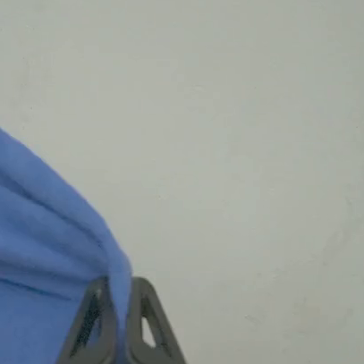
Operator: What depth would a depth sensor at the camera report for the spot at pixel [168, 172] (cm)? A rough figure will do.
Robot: around 21 cm
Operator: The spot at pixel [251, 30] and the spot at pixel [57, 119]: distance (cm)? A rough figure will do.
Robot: around 10 cm
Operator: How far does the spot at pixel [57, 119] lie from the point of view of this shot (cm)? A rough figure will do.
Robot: around 21 cm
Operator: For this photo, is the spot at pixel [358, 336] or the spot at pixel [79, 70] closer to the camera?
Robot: the spot at pixel [79, 70]
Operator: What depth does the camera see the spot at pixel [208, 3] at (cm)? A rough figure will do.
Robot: around 22 cm
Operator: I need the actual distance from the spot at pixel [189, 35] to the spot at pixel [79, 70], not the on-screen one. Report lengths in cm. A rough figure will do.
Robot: around 5 cm
